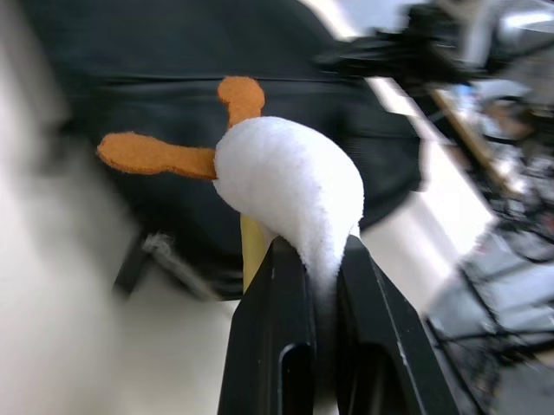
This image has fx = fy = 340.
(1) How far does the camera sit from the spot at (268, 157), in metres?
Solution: That's 0.082 metres.
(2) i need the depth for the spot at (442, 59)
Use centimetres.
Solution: It's 24.4 centimetres away.
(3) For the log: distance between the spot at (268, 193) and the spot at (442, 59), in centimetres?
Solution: Estimated: 23.0 centimetres.
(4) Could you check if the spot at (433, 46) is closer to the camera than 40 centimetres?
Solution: Yes.
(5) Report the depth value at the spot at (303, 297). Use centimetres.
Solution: It's 6.0 centimetres away.
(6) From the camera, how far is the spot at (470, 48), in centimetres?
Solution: Estimated at 25.0 centimetres.
